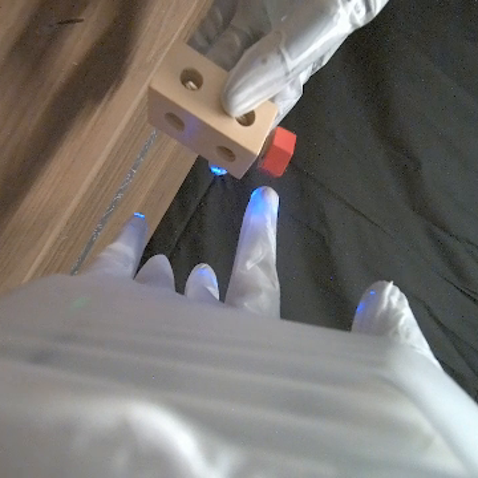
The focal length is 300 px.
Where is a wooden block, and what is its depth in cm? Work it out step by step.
Position in the image: (206, 118)
Edge pixels: (154, 75), (263, 143)
Size in the image = √((263 - 154)² + (143 - 75)²) = 128 px
Actual size ≈ 5.9 cm
Depth = focal length · actual size / size in the image = 300 · 5.9 / 128 = 13.8 cm
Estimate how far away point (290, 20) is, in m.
0.132
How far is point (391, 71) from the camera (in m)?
0.685
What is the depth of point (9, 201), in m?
0.207
